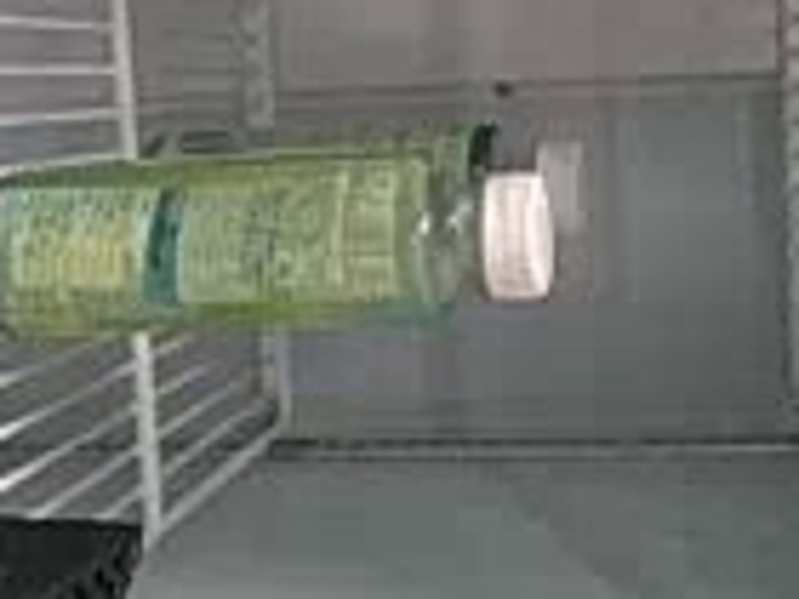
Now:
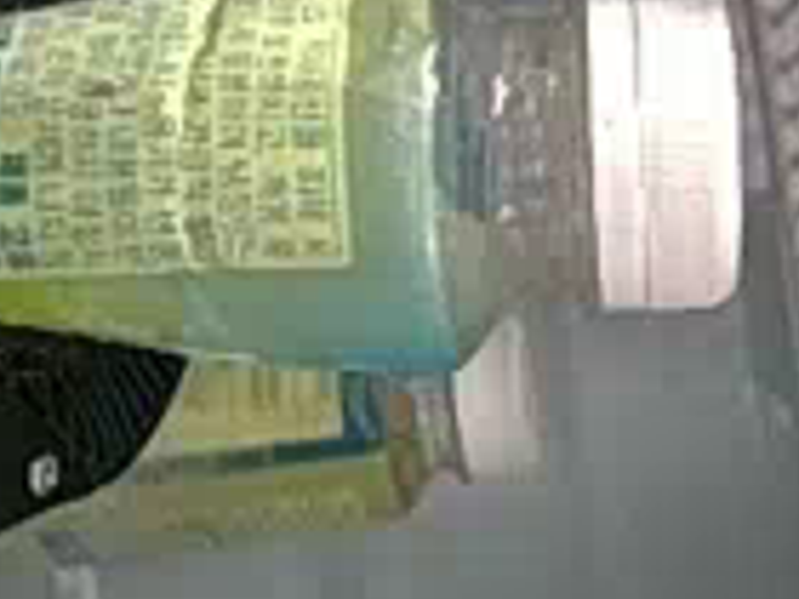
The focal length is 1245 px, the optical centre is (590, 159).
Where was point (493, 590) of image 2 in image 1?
[551, 328]
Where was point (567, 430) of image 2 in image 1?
[614, 225]
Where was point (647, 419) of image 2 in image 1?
[671, 223]
